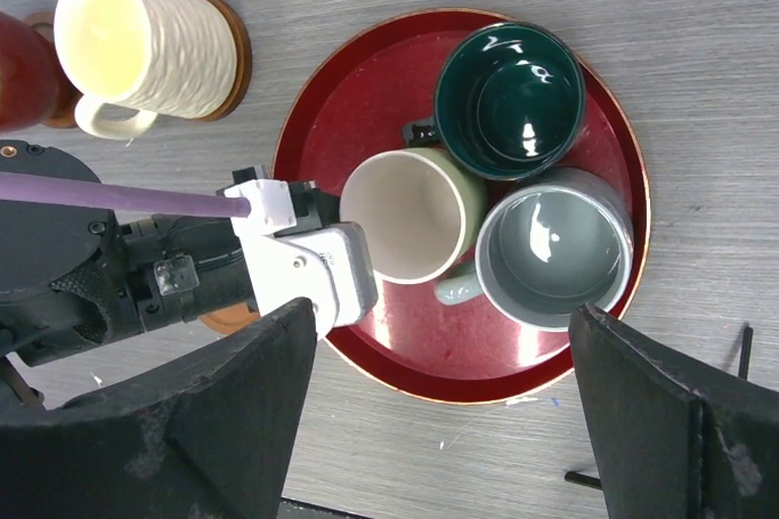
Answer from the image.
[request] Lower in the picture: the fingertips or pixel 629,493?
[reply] pixel 629,493
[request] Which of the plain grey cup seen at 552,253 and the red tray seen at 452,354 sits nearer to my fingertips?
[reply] the plain grey cup
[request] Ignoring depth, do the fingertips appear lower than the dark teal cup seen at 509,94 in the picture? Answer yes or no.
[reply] yes
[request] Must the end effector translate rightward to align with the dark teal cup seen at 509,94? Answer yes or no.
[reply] yes
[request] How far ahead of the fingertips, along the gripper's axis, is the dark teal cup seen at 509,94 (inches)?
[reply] around 9.1 inches
